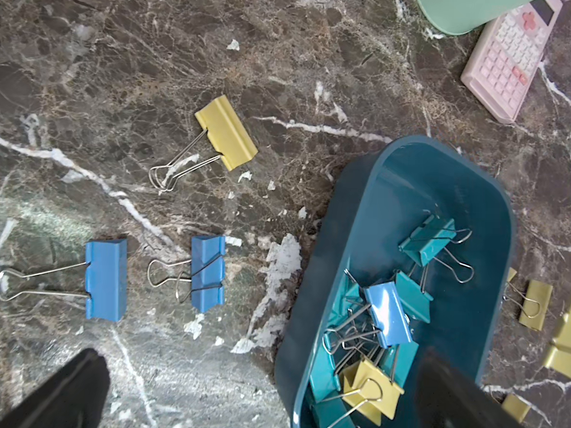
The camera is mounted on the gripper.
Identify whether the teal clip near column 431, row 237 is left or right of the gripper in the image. I'm going with right.
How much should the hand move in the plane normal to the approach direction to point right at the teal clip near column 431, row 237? Move 6.4 in right and 3.6 in down.
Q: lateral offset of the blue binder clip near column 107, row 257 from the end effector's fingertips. 4.1 in left or so.
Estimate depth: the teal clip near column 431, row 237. I'd estimate 12.0 in.
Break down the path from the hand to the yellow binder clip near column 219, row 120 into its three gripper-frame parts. 1.2 in left, 0.7 in up and 7.0 in forward.
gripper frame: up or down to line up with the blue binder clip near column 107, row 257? The gripper should go down.
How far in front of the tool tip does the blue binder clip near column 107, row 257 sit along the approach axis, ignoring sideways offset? 4.6 in.
